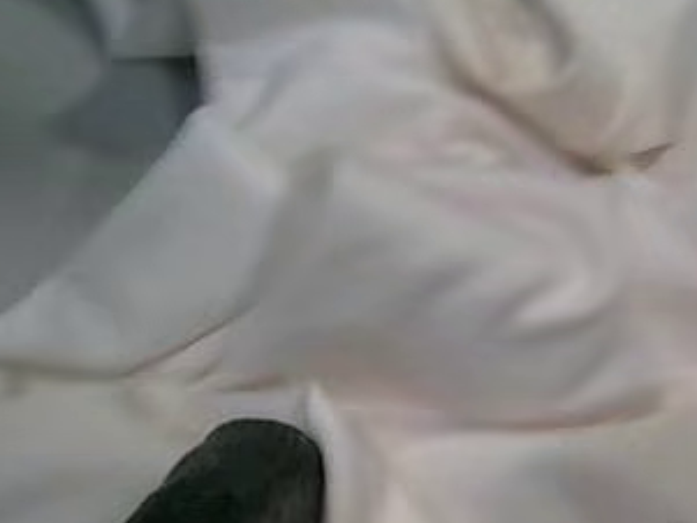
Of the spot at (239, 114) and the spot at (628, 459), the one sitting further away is the spot at (239, 114).
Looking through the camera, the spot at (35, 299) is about 12.1cm away.
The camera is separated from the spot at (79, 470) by 10.8cm.
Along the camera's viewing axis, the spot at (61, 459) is 11.0cm out.
